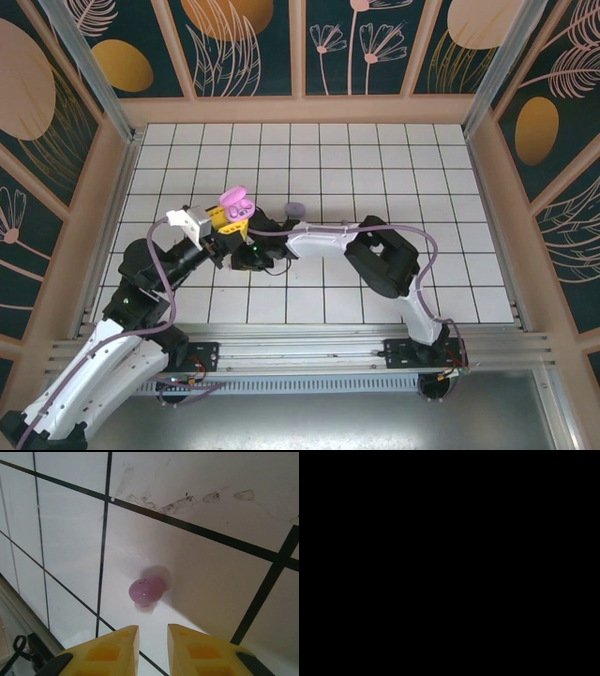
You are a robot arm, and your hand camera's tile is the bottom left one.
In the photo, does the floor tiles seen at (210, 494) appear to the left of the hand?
No
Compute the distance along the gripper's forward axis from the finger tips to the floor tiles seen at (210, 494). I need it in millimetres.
15 millimetres
